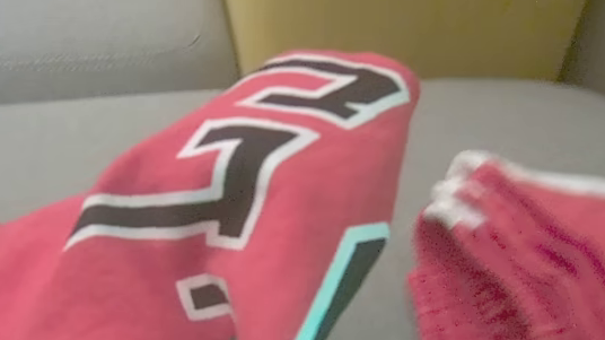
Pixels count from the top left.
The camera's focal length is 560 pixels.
i need the depth for the point at (508, 302)
Use centimeters.
20.3
i need the depth for the point at (396, 11)
Use centimeters.
52.1
i need the depth for the point at (536, 211)
Use centimeters.
18.7
i need the depth for the point at (373, 331)
Use centimeters.
21.9
i need the depth for the point at (499, 216)
Use centimeters.
19.0
